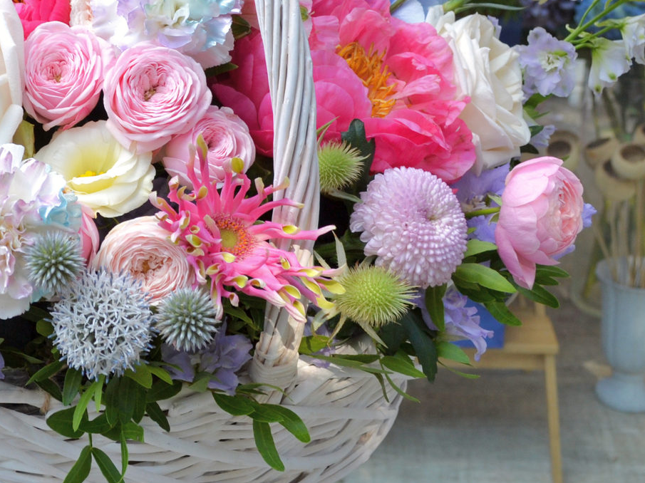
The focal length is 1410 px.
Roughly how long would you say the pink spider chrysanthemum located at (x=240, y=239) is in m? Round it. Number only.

0.10

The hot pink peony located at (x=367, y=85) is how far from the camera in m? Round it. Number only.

0.82

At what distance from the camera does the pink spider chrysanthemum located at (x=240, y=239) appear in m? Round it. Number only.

0.72

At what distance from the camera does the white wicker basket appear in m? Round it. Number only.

0.75

